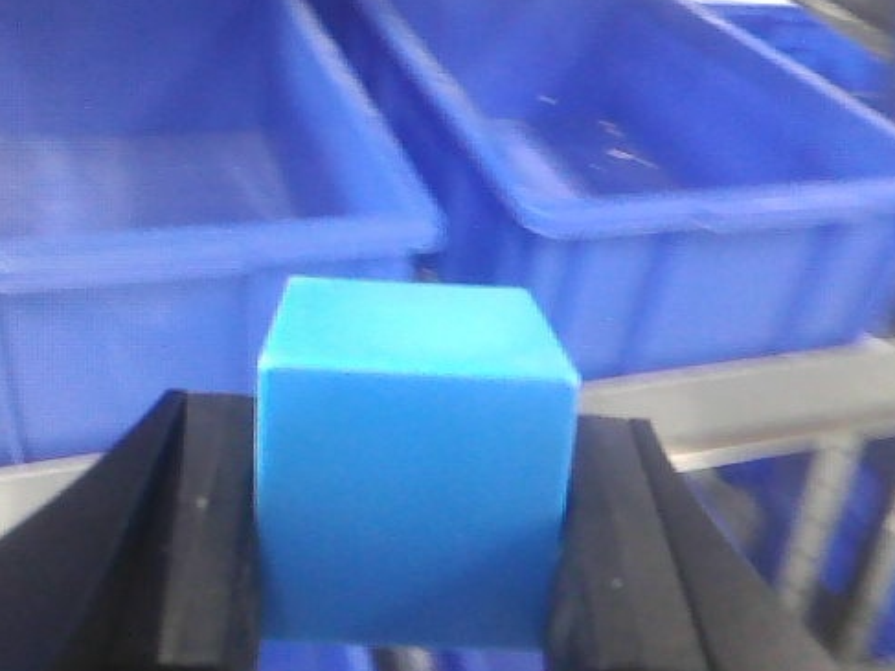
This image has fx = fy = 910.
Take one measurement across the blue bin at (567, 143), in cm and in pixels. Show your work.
True size ~ 51.7 cm
Opposite edges: (349, 7), (867, 330)
Size in pixels = sqrt((867 - 349)**2 + (330 - 7)**2) = 610 px
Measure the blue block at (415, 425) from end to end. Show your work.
True size ~ 4.3 cm
Opposite edges: (405, 643), (423, 285)
Size in pixels = sqrt((423 - 405)**2 + (643 - 285)**2) = 358 px
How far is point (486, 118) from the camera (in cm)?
105.7
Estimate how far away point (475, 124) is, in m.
0.641
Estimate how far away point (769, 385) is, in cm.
70.1
